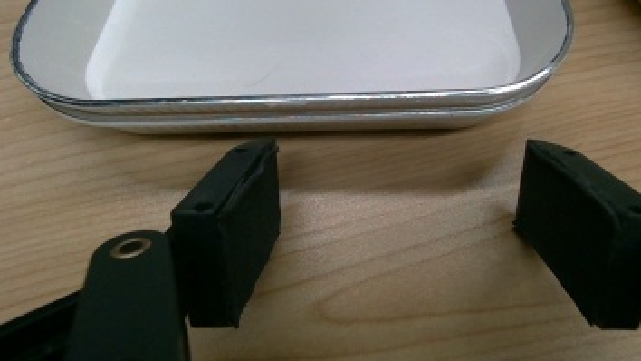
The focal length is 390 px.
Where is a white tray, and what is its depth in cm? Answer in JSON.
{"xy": [200, 28], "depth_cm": 13.7}
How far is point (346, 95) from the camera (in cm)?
9.1
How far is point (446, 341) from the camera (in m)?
0.091
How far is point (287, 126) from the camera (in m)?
0.105
